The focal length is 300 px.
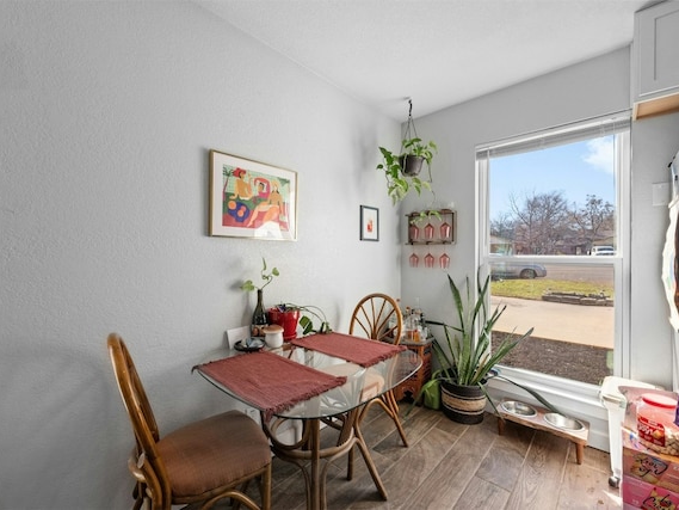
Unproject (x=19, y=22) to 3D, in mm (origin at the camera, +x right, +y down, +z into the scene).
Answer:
(-1189, -864, 1104)

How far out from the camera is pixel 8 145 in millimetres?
1085

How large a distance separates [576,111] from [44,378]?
325cm

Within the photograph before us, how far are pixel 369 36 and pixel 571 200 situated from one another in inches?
70.9

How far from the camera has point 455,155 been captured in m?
2.63

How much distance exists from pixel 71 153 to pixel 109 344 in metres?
0.83

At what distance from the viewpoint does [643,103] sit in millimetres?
1649

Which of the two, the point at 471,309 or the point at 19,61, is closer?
the point at 19,61

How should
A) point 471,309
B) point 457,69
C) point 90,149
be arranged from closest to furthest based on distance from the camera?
point 90,149 < point 457,69 < point 471,309

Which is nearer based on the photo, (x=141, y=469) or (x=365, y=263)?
(x=141, y=469)

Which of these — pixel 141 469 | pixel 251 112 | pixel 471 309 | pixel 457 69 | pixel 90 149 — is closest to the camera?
pixel 141 469

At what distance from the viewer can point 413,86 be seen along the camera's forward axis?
2.34m

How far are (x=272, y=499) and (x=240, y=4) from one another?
2593mm

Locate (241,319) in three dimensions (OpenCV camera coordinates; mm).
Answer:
(-580, 382, 1770)

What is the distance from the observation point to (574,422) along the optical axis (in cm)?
201

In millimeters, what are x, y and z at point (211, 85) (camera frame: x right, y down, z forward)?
(-699, -926, 1635)

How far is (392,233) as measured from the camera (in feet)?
9.55

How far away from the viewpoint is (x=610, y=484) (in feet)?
5.45

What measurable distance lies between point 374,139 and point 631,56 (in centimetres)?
167

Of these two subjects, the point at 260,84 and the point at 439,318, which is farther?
the point at 439,318

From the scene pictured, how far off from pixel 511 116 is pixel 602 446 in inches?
92.9

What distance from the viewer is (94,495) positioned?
1277 millimetres

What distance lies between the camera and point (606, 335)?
2066mm
